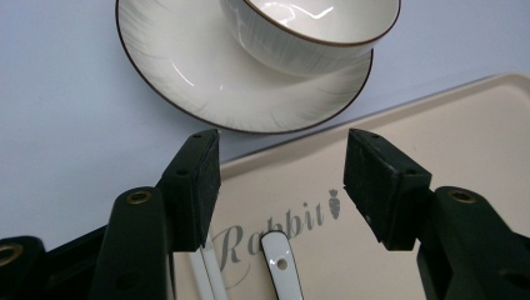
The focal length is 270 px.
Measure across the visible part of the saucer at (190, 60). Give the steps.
True span ≈ 15.2 cm
Edges: (117, 30), (346, 106)
Apparent span = √((346 − 117)² + (106 − 30)²) = 241 px
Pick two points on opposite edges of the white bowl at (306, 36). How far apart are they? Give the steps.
True span ≈ 8.6 cm
Edges: (235, 38), (380, 38)
Apparent span = 380 − 235 = 145 px
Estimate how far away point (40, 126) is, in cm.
16.4
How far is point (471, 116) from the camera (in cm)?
24.4
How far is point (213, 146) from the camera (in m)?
0.094
